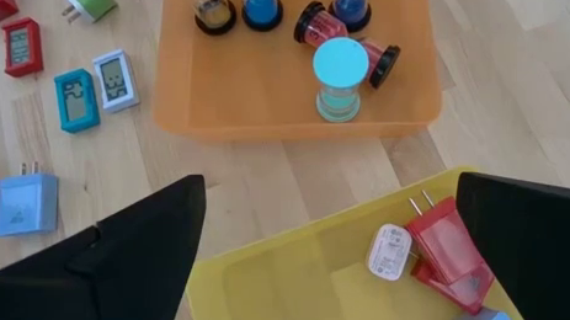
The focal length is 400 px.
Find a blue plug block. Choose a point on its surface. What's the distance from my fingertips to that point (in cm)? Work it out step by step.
Where the fingertips would meet: at (336, 191), depth ~ 10.9 cm
Blue plug block: at (27, 191), depth ~ 38.4 cm
Forward = object depth - fingertip depth = 38.4 - 10.9 = 27.5 cm
Right of the fingertips ~ -27.2 cm
Down from the fingertips ~ 4.8 cm
Total distance = sqrt(forward**2 + right**2 + down**2) = sqrt(27.5**2 + (-27.2)**2 + 4.8**2) = 39.0 cm
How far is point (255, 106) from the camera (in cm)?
41.9
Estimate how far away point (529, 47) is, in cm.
41.5
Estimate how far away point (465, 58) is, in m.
0.418
